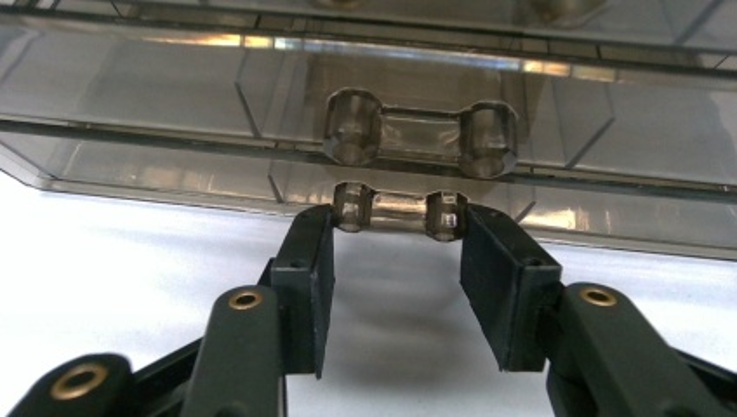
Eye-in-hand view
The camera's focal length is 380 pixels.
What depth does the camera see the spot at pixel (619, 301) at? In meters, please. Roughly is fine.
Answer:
0.06m
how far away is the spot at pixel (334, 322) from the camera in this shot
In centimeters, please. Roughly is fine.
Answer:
11cm
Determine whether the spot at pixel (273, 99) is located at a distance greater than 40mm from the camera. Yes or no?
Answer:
Yes
